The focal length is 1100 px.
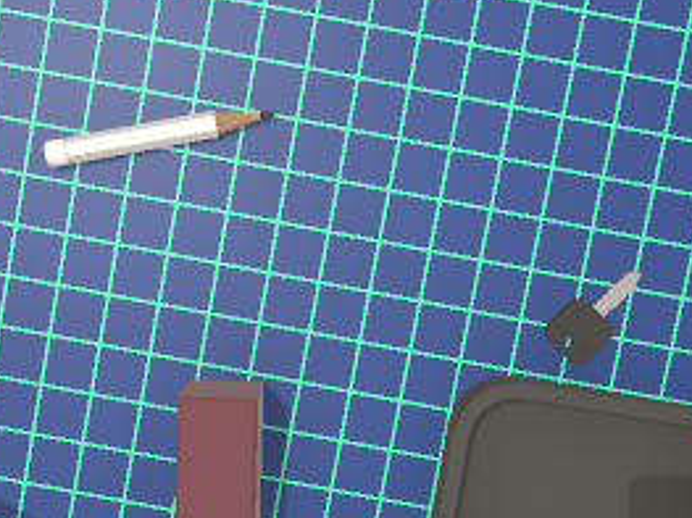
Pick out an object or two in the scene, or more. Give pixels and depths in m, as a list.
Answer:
- key (588, 322): 0.426 m
- block (219, 471): 0.384 m
- pencil (148, 135): 0.413 m

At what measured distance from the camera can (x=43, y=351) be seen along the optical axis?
423 mm

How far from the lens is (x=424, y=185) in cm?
42.6

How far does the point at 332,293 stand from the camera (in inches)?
16.78

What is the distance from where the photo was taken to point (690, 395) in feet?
1.42
